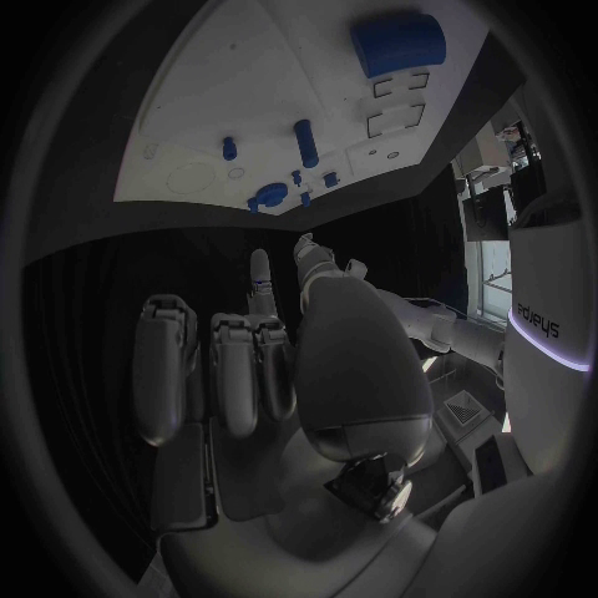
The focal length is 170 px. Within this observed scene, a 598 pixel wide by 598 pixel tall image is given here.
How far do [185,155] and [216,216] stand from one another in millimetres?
203

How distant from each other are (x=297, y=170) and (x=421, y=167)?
320 millimetres

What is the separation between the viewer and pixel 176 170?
0.141m

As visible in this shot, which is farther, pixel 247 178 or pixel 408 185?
pixel 408 185

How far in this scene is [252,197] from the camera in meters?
0.293

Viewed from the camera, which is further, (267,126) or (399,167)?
(399,167)

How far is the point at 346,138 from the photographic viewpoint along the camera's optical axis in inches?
7.25

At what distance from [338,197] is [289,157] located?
0.282 metres

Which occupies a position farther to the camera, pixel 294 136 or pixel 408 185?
pixel 408 185

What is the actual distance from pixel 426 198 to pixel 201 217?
1.519 m

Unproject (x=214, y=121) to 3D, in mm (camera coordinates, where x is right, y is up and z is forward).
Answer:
(-64, 113, 95)

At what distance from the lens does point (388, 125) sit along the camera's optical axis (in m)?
0.135

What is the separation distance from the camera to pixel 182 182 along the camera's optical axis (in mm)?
167

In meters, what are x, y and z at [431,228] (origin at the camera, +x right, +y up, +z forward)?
(1.099, 0.448, 1.037)

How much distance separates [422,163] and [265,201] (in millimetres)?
365

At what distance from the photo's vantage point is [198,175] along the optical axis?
0.170 m

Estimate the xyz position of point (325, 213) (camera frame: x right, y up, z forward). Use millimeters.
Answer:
(120, 261, 609)

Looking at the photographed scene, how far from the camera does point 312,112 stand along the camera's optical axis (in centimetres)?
11.8

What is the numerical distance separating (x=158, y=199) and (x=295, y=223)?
511 mm

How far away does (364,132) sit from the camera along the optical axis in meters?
0.173

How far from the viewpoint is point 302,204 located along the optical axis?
43.8cm

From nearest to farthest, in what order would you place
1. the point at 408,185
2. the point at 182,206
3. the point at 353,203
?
the point at 182,206, the point at 408,185, the point at 353,203

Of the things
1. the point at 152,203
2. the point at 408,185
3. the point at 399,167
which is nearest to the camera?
the point at 152,203
